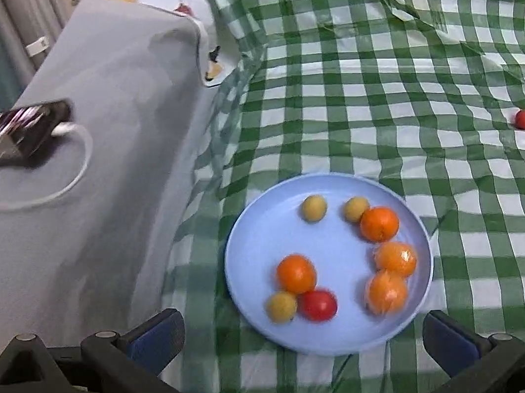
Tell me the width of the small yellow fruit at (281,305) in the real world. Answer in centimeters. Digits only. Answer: 2.7
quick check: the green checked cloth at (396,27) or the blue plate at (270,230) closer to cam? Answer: blue plate
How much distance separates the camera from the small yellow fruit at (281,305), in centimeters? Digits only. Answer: 31.5
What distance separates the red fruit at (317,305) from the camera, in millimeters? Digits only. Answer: 314
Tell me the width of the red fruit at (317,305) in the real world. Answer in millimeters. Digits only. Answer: 33
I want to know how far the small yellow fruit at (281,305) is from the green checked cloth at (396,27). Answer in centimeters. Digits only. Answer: 49.7
